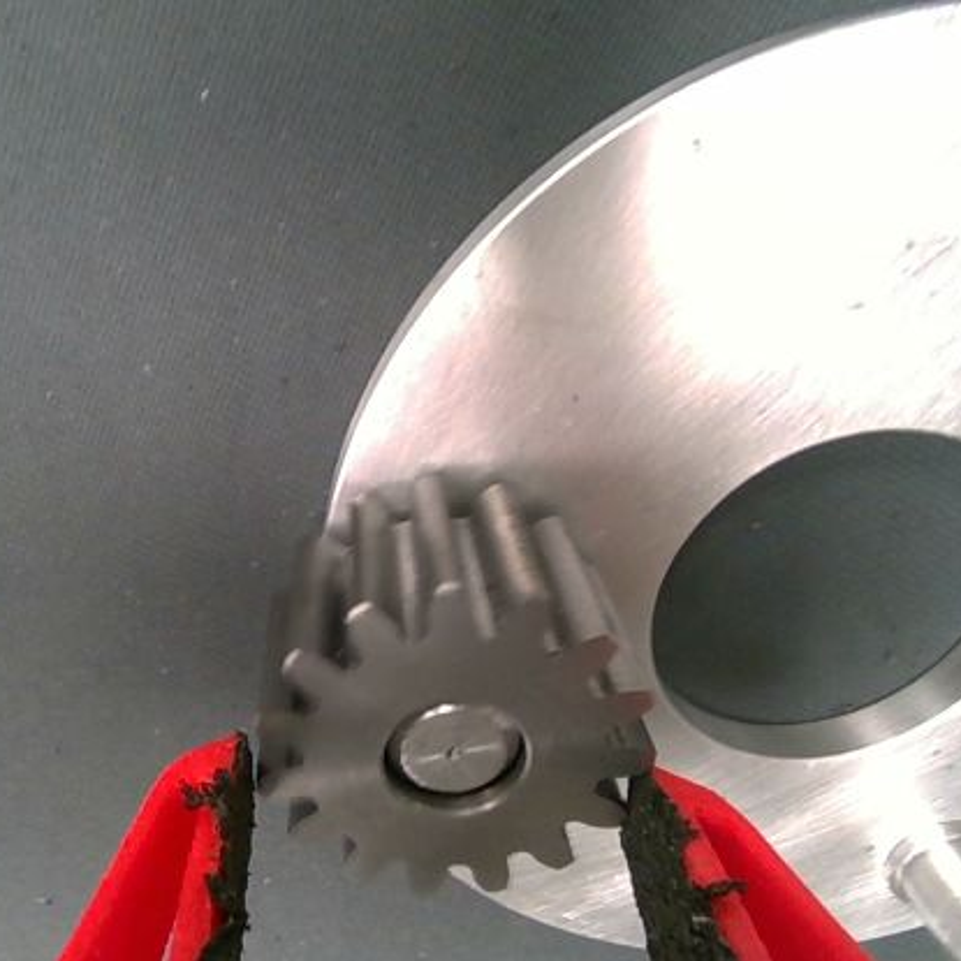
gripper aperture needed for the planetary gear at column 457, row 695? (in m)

To fit around the planetary gear at column 457, row 695, the fingers should spread 0.038 m.

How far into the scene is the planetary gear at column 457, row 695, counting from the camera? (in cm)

The estimated depth of the planetary gear at column 457, row 695 from the camera is 8.8 cm.

